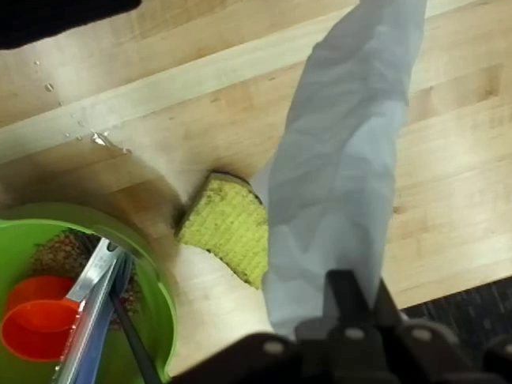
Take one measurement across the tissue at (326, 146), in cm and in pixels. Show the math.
Actual span ≈ 3.5 cm
Opposite edges: (281, 138), (395, 158)
Apparent span = sqrt((395 - 281)^2 + (158 - 138)^2) = 116 px
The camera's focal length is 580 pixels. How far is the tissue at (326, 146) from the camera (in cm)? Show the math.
Depth = focal length * actual span / apparent span = 580 * 3.5 / 116 = 17.5 cm
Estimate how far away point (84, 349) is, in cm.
45.1
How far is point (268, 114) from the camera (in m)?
0.468
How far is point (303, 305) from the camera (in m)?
0.170
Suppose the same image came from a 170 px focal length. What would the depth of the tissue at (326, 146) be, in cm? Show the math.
Depth = focal length * actual span / apparent span = 170 * 3.5 / 116 = 5.1 cm
